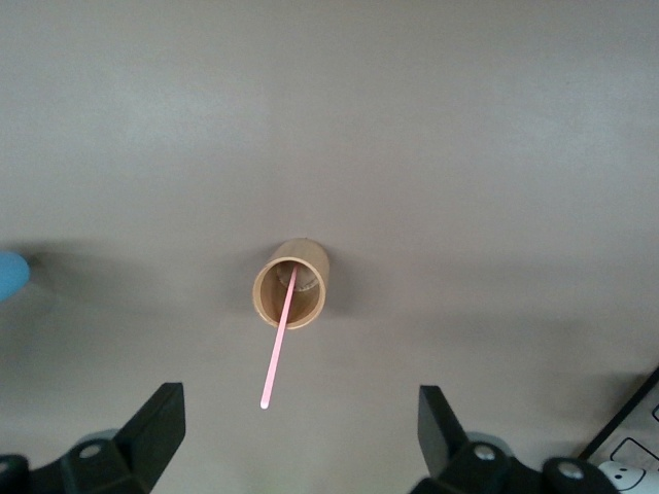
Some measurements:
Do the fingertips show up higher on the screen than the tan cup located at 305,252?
No.
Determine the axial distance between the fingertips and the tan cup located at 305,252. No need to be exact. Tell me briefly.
Still 304 mm.
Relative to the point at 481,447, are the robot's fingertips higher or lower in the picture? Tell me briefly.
In the picture, the robot's fingertips appear higher than the point at 481,447.
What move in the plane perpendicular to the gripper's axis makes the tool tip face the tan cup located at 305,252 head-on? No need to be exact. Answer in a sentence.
The move is 17 mm to the left and 20 mm up.
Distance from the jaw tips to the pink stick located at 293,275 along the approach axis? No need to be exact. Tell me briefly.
The pink stick located at 293,275: 326 mm.
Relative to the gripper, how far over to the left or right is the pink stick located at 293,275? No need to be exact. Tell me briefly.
Close to 33 mm to the left.
